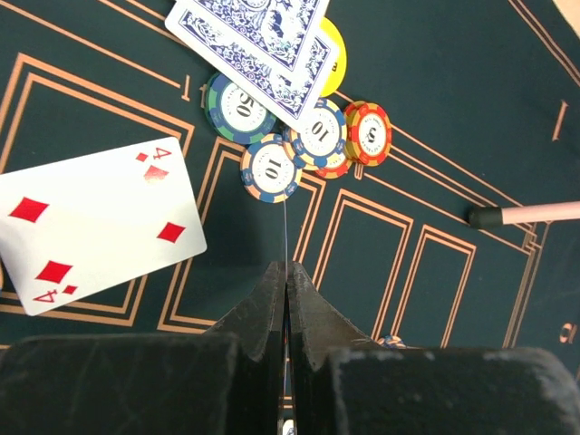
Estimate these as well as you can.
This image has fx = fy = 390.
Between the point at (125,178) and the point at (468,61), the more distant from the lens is the point at (468,61).
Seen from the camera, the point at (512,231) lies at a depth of 38.6 centimetres.
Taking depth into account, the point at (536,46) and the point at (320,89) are 26.3 centimetres apart.
